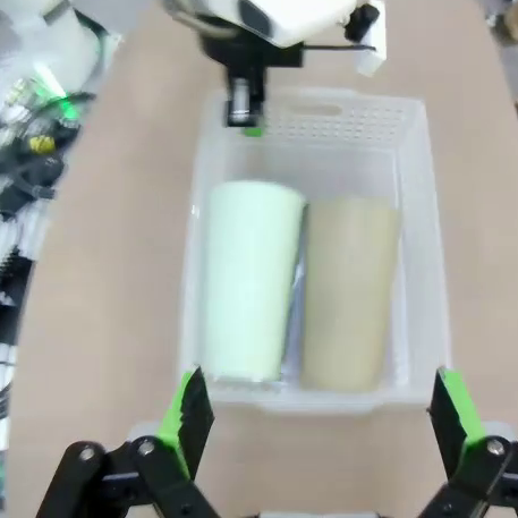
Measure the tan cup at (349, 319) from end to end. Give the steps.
Real size ≈ 15.1 cm
Opposite edges: (347, 391), (353, 199)
Size in pixels = √((353 - 347)² + (391 - 199)²) = 192 px
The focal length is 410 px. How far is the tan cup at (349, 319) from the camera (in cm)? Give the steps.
Depth = focal length × real size / size in pixels = 410 × 15.1 / 192 = 32.2 cm
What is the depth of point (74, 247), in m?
0.400
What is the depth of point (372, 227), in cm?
32.0
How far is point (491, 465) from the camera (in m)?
0.082
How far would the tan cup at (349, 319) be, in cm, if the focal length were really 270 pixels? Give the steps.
Depth = focal length × real size / size in pixels = 270 × 15.1 / 192 = 21.2 cm
